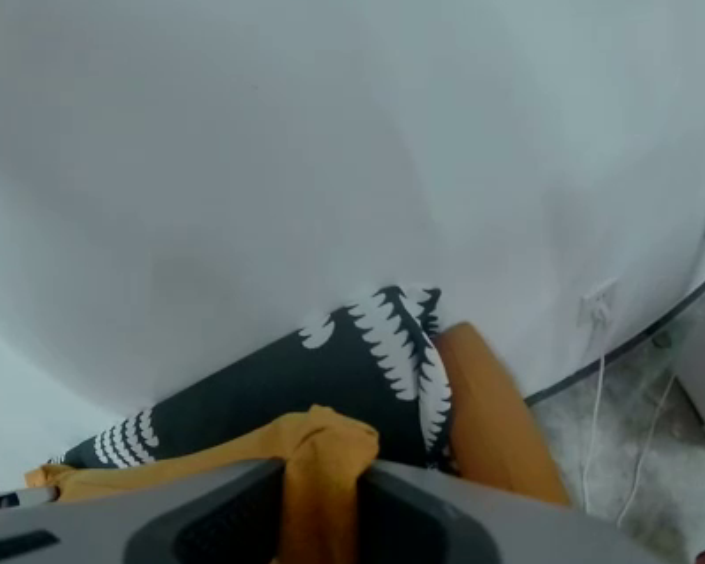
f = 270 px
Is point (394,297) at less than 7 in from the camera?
no
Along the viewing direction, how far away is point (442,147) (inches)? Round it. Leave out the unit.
10
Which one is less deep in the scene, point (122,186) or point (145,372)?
point (122,186)
